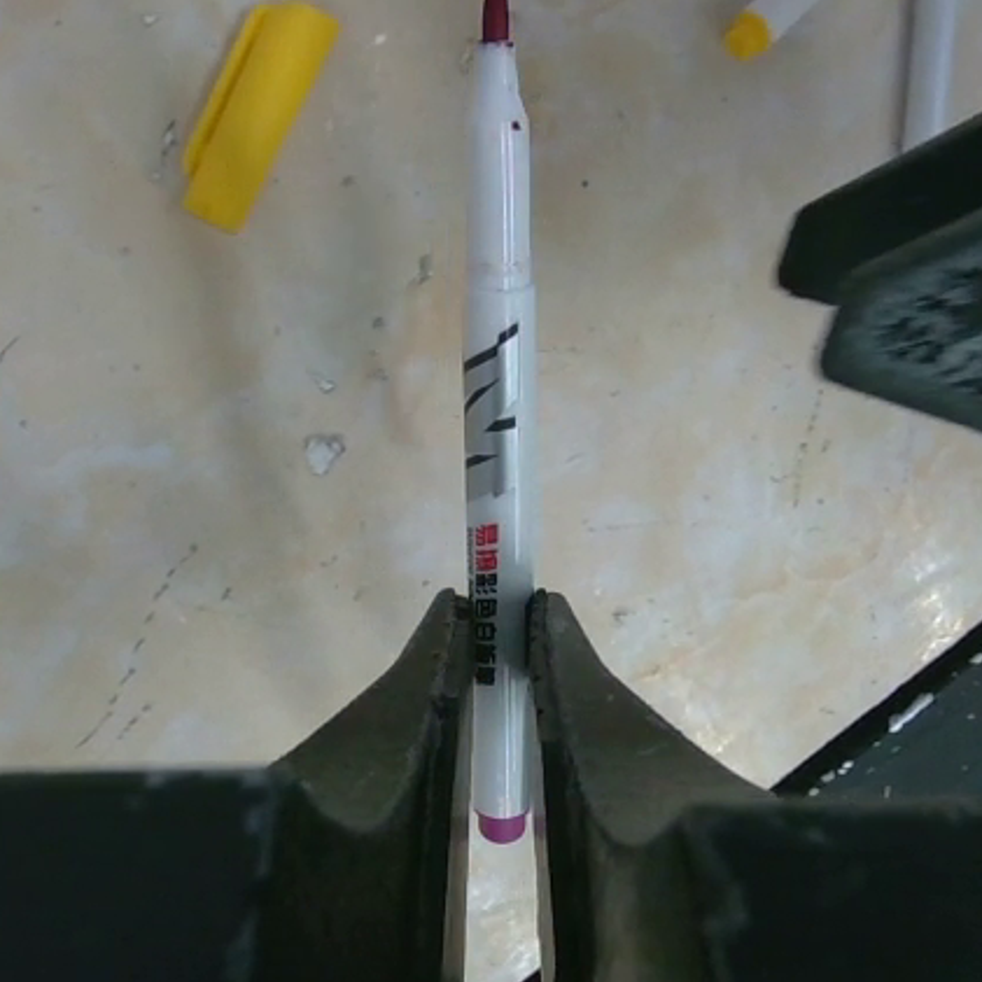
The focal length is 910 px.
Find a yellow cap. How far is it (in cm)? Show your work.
Position in the image: (283, 45)
Endpoints: (199, 215), (303, 4)
Size in pixels = √((303 - 199)² + (215 - 4)²) = 235 px
Actual size ≈ 4.1 cm
Depth = focal length · actual size / size in pixels = 910 · 4.1 / 235 = 15.9 cm
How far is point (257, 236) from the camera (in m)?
0.175
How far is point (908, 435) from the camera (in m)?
0.260
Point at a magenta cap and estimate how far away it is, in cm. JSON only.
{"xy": [500, 831], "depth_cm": 15.6}
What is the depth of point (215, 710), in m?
0.198
